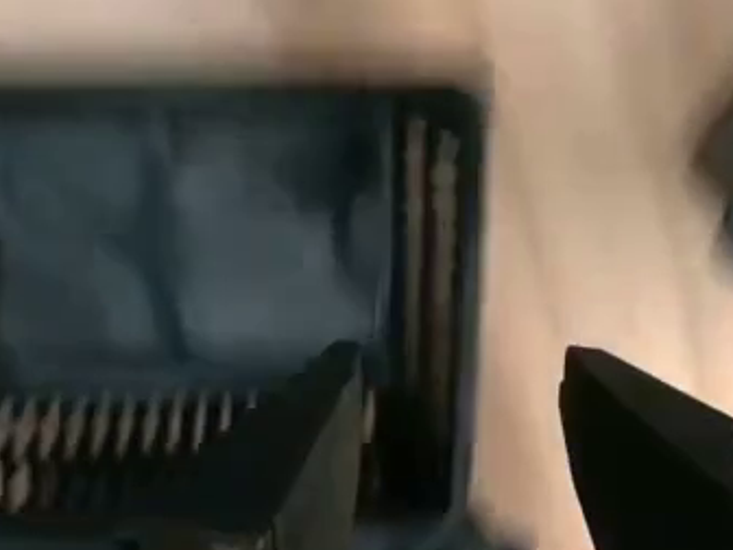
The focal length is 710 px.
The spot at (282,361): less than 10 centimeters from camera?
no
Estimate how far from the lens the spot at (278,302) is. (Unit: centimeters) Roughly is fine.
21 centimeters
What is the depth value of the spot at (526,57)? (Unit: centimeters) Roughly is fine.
19 centimeters
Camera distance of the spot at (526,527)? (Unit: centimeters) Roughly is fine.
24 centimeters
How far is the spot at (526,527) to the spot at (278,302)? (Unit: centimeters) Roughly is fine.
12 centimeters
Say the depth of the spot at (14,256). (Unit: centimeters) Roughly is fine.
20 centimeters
